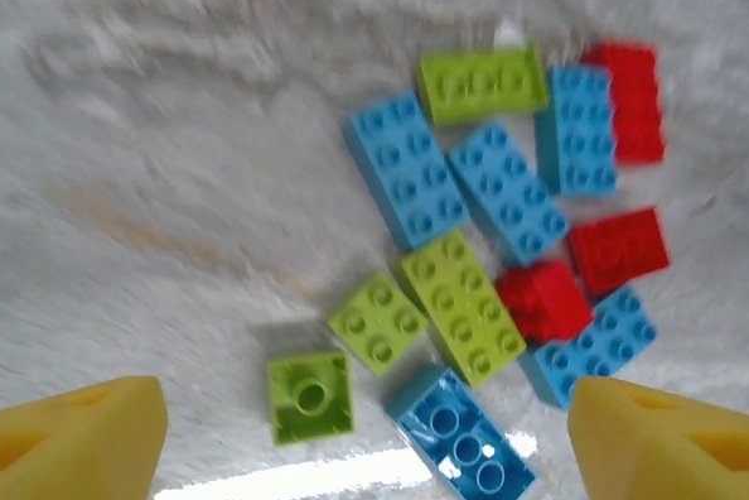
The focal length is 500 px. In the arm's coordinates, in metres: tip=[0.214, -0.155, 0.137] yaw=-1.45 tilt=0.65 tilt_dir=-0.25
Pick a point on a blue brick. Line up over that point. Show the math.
Blue brick: at (447, 426)
Where the gripper would land: (288, 342)
Gap right in the picture: about 0.065 m
Gap up in the picture: about -0.035 m
Picture right, in the arm's axes = (cos(yaw), sin(yaw)) = (cos(-1.45), sin(-1.45)) = (0.121, -0.993)
Picture up, in the arm's axes = (-sin(yaw), cos(yaw)) = (0.993, 0.121)
Move = gap right * picture right + gap up * picture up = 0.065 * (0.121, -0.993) + (-0.035) * (0.993, 0.121) = (-0.027, -0.069) m
New position = tip + move = (0.214, -0.155) + (-0.027, -0.069) = (0.187, -0.224) m
Length of the move = sqrt((-0.027)^2 + (-0.069)^2) = 0.074 m
Lined up already (within 0.02 m)? 0.074 >= 0.02, so no
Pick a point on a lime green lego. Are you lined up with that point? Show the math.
Lime green lego: at (309, 385)
Where the gripper would land: (288, 342)
Gap right in the picture: about 0.006 m
Gap up in the picture: about -0.016 m
Picture right, in the arm's axes = (cos(yaw), sin(yaw)) = (cos(-1.45), sin(-1.45)) = (0.121, -0.993)
Picture up, in the arm's axes = (-sin(yaw), cos(yaw)) = (0.993, 0.121)
Move = gap right * picture right + gap up * picture up = 0.006 * (0.121, -0.993) + (-0.016) * (0.993, 0.121) = (-0.015, -0.008) m
New position = tip + move = (0.214, -0.155) + (-0.015, -0.008) = (0.199, -0.163) m
Length of the move = sqrt((-0.015)^2 + (-0.008)^2) = 0.017 m
Lined up (within 0.02 m)? 0.017 < 0.02, so yes
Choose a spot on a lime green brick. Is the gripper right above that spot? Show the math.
Lime green brick: at (477, 337)
Where the gripper would land: (288, 342)
Gap right in the picture: about 0.080 m
Gap up in the picture: about 0.001 m
Picture right, in the arm's axes = (cos(yaw), sin(yaw)) = (cos(-1.45), sin(-1.45)) = (0.121, -0.993)
Picture up, in the arm's axes = (-sin(yaw), cos(yaw)) = (0.993, 0.121)
Move = gap right * picture right + gap up * picture up = 0.080 * (0.121, -0.993) + 0.001 * (0.993, 0.121) = (0.011, -0.079) m
New position = tip + move = (0.214, -0.155) + (0.011, -0.079) = (0.225, -0.234) m
Length of the move = sqrt(0.011^2 + (-0.079)^2) = 0.080 m
Lined up (within 0.02 m)? 0.080 >= 0.02, so no
